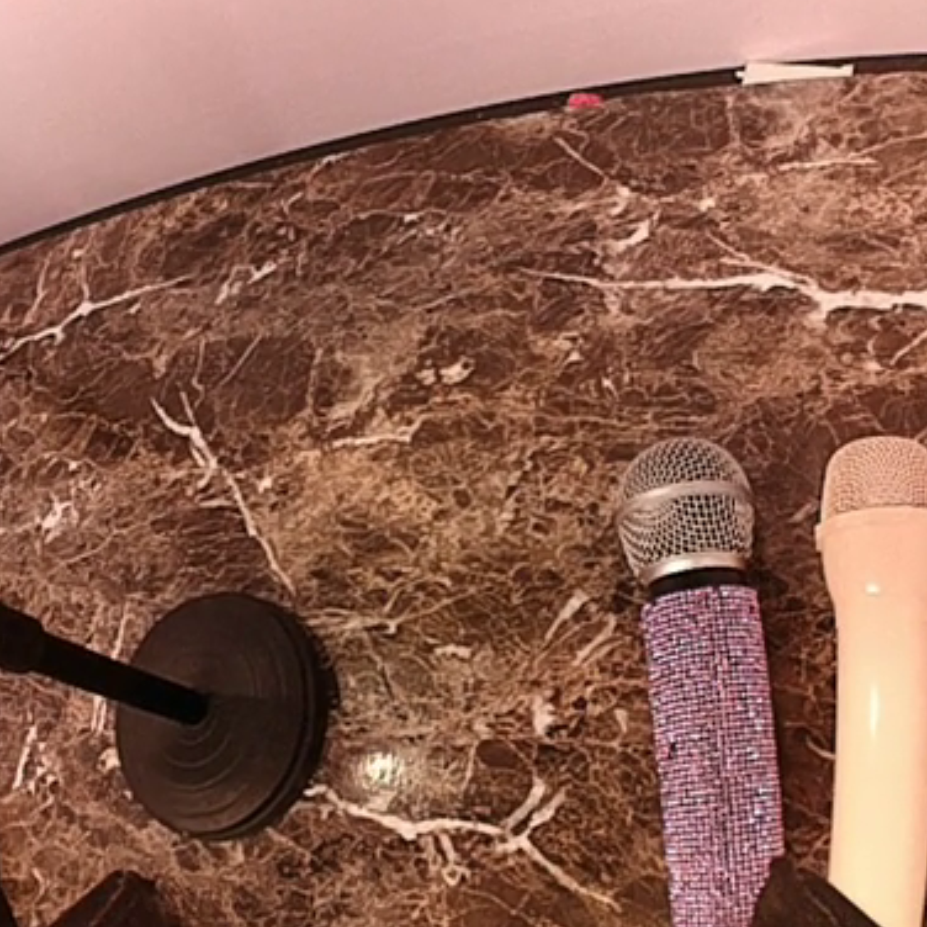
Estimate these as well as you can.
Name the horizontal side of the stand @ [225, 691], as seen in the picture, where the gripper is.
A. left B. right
B
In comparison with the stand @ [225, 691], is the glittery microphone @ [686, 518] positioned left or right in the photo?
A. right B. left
A
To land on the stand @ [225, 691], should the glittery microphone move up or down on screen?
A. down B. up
A
